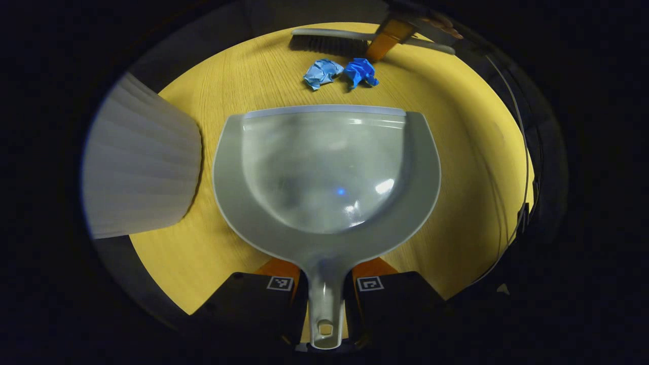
Q: Which lies at the greater depth: pixel 325,270 or pixel 292,181?
Options: pixel 292,181 | pixel 325,270
A: pixel 292,181
Q: Is pixel 353,238 more distant from the camera than 300 mm?
Options: No | Yes
A: No
Q: How far does the camera sit from pixel 344,120?
Options: 140 mm | 91 mm
A: 140 mm
Q: Give me the range from the camera to pixel 253,104.
Options: 156 mm | 95 mm | 425 mm | 257 mm
A: 156 mm
Q: How far into the scene is pixel 311,161, counting from the camera?
Options: 74 mm | 145 mm
A: 145 mm
